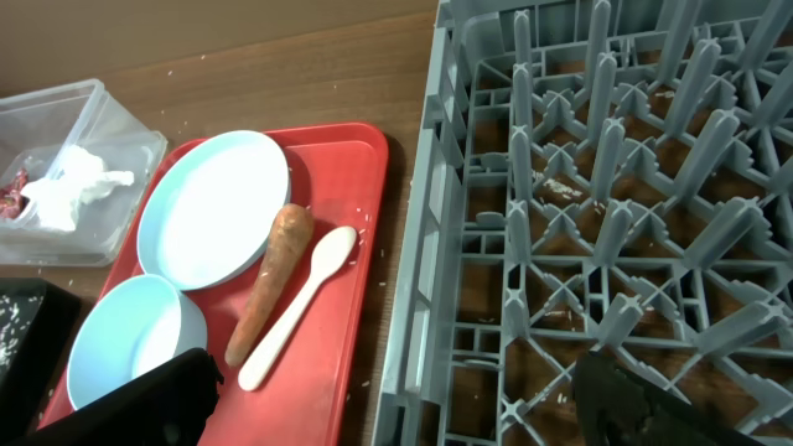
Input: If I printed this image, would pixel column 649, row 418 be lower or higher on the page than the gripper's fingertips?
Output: lower
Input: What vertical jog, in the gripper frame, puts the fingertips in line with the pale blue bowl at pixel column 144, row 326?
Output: down: 17.5 cm
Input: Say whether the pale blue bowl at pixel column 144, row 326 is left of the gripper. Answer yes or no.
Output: yes
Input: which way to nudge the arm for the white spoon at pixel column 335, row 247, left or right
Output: left
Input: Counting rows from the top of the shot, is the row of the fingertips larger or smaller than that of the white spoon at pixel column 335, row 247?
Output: larger
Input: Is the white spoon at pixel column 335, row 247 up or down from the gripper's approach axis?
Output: down
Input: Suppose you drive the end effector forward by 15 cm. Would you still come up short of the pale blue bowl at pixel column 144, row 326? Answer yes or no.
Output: yes
